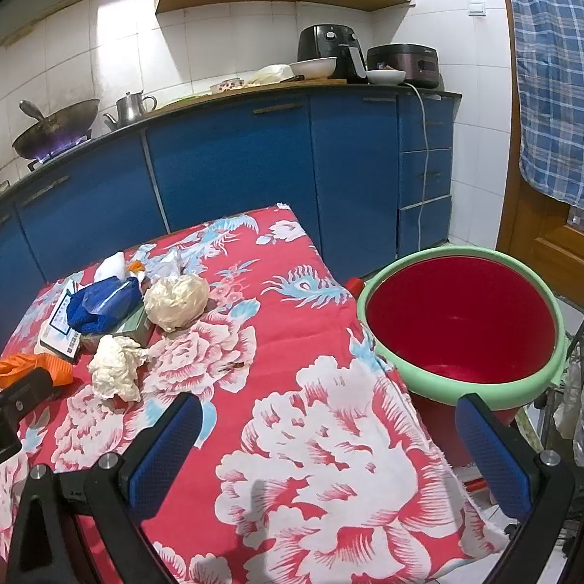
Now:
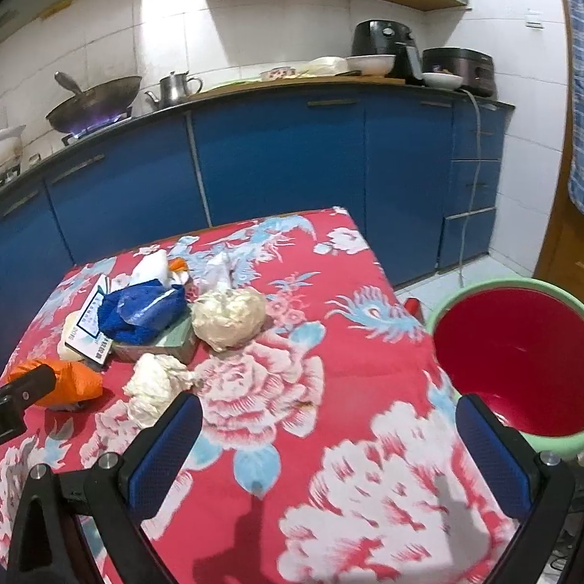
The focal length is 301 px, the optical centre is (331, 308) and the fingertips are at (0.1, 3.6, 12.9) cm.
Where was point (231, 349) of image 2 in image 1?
[179, 329]
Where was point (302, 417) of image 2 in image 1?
[236, 375]
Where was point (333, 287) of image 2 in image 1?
[270, 269]
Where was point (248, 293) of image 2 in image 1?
[190, 278]
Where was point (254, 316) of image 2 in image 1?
[196, 297]
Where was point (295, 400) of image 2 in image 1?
[230, 363]
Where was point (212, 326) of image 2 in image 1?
[160, 308]
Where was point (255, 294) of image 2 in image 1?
[197, 279]
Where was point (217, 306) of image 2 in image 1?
[163, 290]
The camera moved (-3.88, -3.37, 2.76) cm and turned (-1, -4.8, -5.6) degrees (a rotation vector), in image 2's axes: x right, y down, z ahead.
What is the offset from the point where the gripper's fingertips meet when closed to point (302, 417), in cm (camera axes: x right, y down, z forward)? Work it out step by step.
In image 1: (236, 375)
Lens distortion: small
Corrected for the turn = (236, 375) rotated by (1, 4.8, 5.6) degrees = (258, 360)
Parallax in y = 360 - 417 = -57 px
Pixels from centre = 360 - 308 = 52 px
Depth = (focal length * move down - pixels from centre * move ahead) / parallax = (301 * (-3.37) - 52 * 2.76) / (-57) = (-1014.37 - 143.52) / (-57) = -1157.89 / (-57) = 20.3 cm
Right of the camera ~ -2.0 cm
Down from the camera ~ 7.7 cm
Offset = (right, down, depth) - fingertips = (-2.0, 7.7, 20.3) - (0.1, 3.6, 12.9) = (-2.1, 4.1, 7.4) cm
Between the fingers? no
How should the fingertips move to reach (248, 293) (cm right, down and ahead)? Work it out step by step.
In image 1: (190, 278)
Lens distortion: too large to triangulate
Depth by eye ~ 25.1 cm
Right of the camera ~ -7.1 cm
Down from the camera ~ -1.3 cm
Offset = (right, down, depth) - fingertips = (-7.1, -1.3, 25.1) - (0.1, 3.6, 12.9) = (-7.2, -4.9, 12.2) cm
Between the fingers? no
